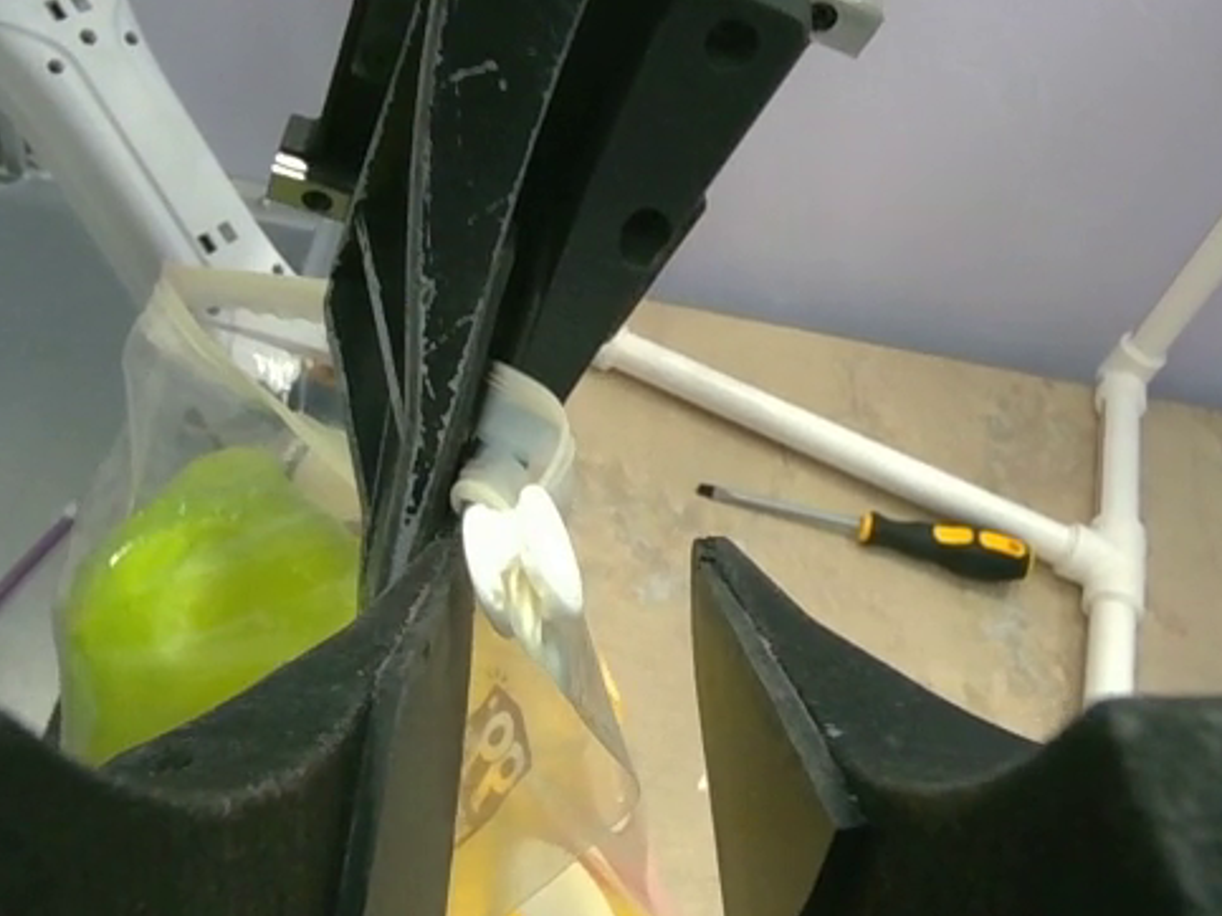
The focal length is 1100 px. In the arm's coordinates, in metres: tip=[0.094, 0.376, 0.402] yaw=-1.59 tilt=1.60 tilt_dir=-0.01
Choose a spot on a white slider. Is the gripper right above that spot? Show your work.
White slider: at (519, 540)
Going straight down, the gripper lands: below the picture
Error right in the picture: about -0.010 m
Error up in the picture: about -0.010 m (measured in the arm's xy plane; from this camera angle, the point appears above the landing spot)
Picture right, in the arm's axes = (cos(yaw), sin(yaw)) = (cos(-1.59), sin(-1.59)) = (-0.019, -1.000)
Picture up, in the arm's axes = (-sin(yaw), cos(yaw)) = (1.000, -0.019)
Move = error right * picture right + error up * picture up = -0.010 * (-0.019, -1.000) + (-0.010) * (1.000, -0.019) = (-0.010, 0.010) m
Target = tip + move = (0.094, 0.376) + (-0.010, 0.010) = (0.084, 0.386) m
Length of the move = sqrt((-0.010)^2 + 0.010^2) = 0.014 m
Lined up (within 0.02 m)? 0.014 < 0.02, so yes
